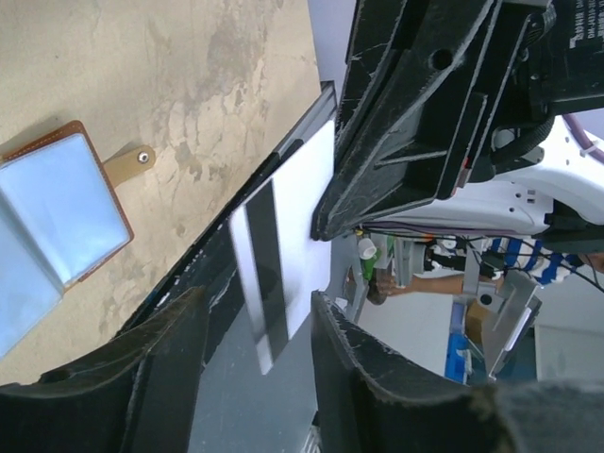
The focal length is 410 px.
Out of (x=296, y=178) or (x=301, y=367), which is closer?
(x=296, y=178)

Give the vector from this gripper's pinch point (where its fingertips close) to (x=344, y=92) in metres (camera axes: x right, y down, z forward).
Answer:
(0.033, -0.078, 0.012)

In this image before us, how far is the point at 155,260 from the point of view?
0.372 metres

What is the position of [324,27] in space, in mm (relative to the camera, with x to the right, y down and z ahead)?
(37, -341, 699)

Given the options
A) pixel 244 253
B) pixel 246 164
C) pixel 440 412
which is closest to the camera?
pixel 440 412

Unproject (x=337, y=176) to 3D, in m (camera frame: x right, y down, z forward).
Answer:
(0.012, -0.017, 0.144)

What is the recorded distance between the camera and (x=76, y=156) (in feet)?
0.889

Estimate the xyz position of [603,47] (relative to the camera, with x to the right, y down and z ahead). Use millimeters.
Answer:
(148, -88, 206)

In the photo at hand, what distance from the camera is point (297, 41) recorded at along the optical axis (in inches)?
24.98

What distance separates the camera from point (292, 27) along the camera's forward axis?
0.612 m

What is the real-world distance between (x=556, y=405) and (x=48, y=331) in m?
0.320

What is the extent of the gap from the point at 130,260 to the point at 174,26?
22.1 cm

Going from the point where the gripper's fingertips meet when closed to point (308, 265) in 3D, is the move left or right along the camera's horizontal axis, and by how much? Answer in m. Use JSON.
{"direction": "right", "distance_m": 0.018}

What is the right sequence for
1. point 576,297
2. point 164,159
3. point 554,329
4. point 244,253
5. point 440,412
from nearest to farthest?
1. point 440,412
2. point 244,253
3. point 164,159
4. point 576,297
5. point 554,329

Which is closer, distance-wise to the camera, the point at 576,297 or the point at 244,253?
the point at 244,253

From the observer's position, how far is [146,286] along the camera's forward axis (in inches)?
14.31

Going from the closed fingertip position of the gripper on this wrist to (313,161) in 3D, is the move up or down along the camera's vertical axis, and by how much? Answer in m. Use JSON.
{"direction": "up", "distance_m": 0.046}

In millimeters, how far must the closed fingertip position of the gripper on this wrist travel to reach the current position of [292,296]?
14

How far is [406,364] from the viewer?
0.272ft

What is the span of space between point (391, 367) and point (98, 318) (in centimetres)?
30.1

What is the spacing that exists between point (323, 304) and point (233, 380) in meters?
0.428

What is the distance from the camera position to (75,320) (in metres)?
0.296

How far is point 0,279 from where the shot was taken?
23.2 centimetres

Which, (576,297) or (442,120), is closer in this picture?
(442,120)

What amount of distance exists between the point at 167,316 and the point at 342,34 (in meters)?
0.699

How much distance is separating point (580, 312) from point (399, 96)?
392.9cm

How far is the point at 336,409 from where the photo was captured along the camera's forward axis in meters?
0.085
